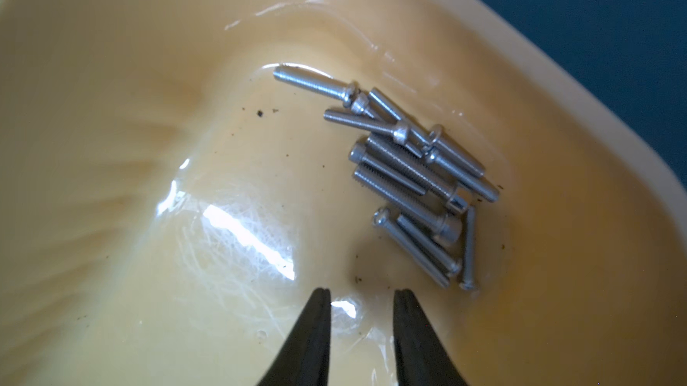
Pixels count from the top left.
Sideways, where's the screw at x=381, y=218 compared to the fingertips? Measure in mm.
It's 13 millimetres to the right.
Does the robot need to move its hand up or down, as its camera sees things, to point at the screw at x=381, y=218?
Go up to aim at the screw at x=381, y=218.
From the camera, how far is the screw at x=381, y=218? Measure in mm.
Its depth is about 113 millimetres.
